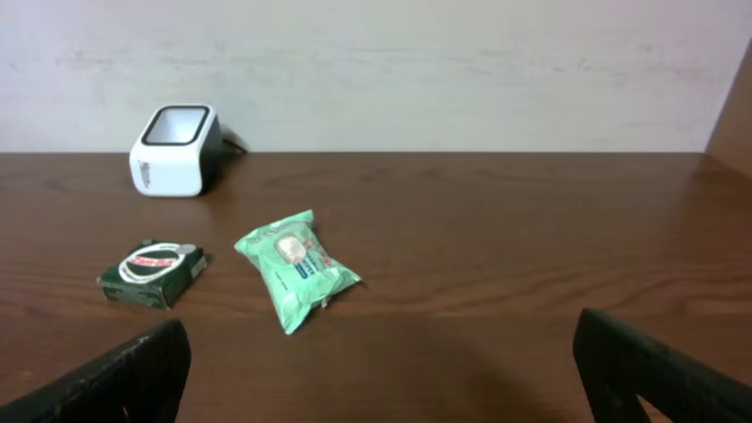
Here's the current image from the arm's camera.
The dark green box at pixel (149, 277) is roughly 2.7 inches across.
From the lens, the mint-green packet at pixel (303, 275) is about 12.4 inches away.
